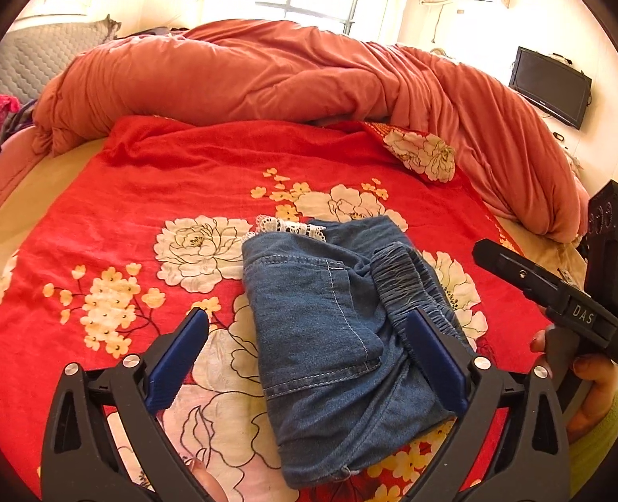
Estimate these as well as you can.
Q: Which is nearer to the camera, would you say: the point at 474,89 or the point at 215,328? Reply in plain English.
A: Closer: the point at 215,328
Q: Which one is less deep in the scene, the point at 494,375 or the point at 482,265? Reply in plain English.
A: The point at 494,375, it seems.
Q: Identify whichever of the point at 263,316 and the point at 314,166 lies farther from the camera. Reply in plain English.
A: The point at 314,166 is the farther one.
Q: Looking at this photo, what's the depth of the point at 381,415, in centimeters? Reply in plain English.
A: It's roughly 10.5 cm from the lens.
